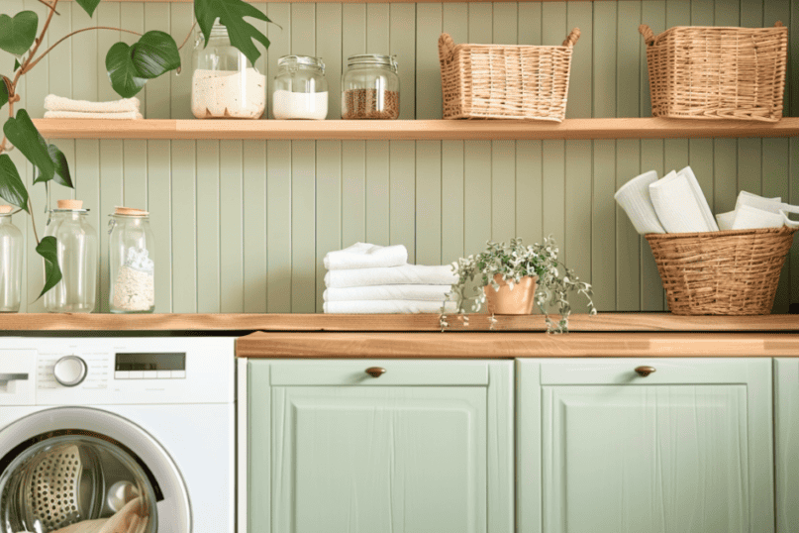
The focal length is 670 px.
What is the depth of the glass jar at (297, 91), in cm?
199.0
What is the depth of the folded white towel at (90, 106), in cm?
197.0
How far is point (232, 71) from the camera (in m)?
1.967
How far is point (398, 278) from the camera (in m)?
1.864
